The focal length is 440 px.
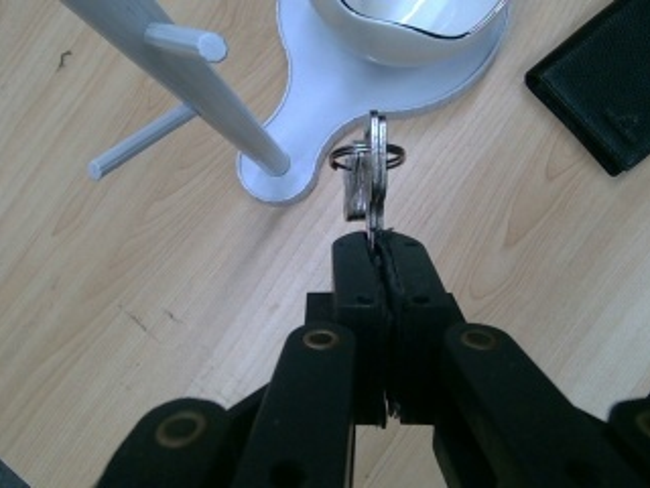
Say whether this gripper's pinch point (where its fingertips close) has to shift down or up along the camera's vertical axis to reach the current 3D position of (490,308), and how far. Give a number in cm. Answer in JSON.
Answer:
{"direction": "down", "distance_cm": 3.6}

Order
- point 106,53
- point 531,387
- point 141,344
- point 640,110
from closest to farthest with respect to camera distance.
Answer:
point 531,387 → point 640,110 → point 141,344 → point 106,53

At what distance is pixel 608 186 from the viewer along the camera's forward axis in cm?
29.8

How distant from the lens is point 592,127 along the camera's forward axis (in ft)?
0.94

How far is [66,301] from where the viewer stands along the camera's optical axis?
1.112 ft

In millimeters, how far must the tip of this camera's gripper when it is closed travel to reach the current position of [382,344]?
35

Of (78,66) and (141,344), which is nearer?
(141,344)

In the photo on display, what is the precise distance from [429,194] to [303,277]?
0.11 meters

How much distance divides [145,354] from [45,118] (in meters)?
0.21

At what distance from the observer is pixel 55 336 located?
33.7cm

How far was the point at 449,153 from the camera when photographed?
314 mm

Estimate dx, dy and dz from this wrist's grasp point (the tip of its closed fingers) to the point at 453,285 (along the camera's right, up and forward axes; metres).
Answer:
(0.079, -0.021, 0.192)

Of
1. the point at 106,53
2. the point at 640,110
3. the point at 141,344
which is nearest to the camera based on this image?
the point at 640,110

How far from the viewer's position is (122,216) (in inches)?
13.36

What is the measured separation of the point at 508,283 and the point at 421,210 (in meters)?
0.08

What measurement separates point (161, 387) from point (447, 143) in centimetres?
27.4

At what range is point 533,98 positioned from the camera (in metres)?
0.31

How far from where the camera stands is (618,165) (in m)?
0.29

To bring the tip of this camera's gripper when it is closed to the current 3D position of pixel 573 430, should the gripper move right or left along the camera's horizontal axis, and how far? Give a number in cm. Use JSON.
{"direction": "right", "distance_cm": 1.9}

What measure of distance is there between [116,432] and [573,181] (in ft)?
1.23

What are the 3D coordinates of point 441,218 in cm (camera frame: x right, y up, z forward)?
(8.3, 1.8, 31.1)

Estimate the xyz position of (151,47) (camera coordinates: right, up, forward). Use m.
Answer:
(-0.056, 0.064, 0.143)

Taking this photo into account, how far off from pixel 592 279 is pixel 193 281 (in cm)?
28.0

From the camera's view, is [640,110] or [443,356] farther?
[640,110]

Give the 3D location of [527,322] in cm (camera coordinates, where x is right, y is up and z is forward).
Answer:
(13.7, -5.3, 29.7)

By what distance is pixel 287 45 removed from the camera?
32.3 cm
